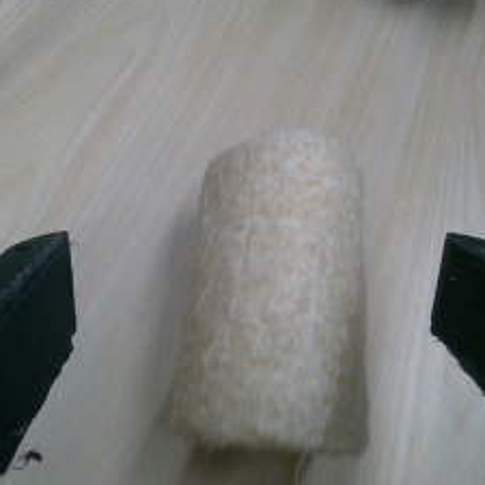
(1) From this photo, how wide is the tan loofah roll?
Solution: approximately 0.042 meters
(2) Quick question, how long is the tan loofah roll?
Solution: approximately 0.078 meters
(3) How far back from the lens is the tan loofah roll?
Solution: approximately 0.097 meters
